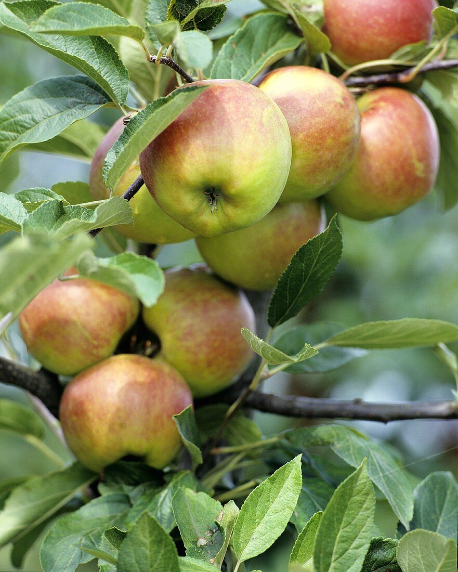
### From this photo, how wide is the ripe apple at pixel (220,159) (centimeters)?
7.2 cm

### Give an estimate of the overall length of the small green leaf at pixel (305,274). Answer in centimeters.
6.2 cm

